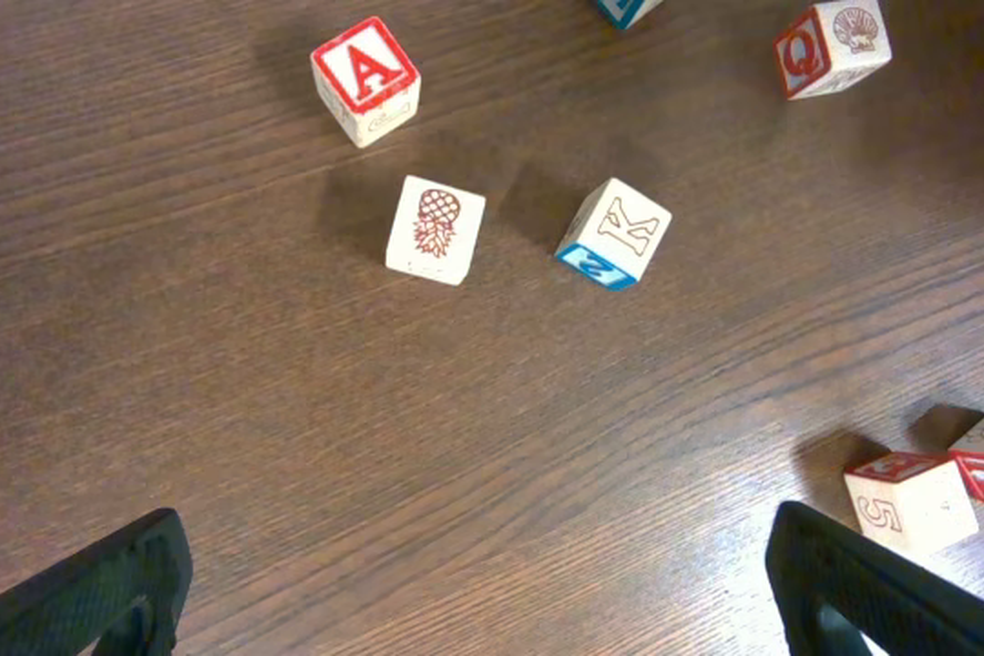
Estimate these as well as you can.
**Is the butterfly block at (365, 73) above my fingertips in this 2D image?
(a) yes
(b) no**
a

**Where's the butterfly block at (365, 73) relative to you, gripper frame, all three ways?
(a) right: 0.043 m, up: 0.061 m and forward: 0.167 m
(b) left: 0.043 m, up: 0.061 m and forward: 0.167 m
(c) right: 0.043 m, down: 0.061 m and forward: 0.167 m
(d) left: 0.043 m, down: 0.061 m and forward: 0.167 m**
b

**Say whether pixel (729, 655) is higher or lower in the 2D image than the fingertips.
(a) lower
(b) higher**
a

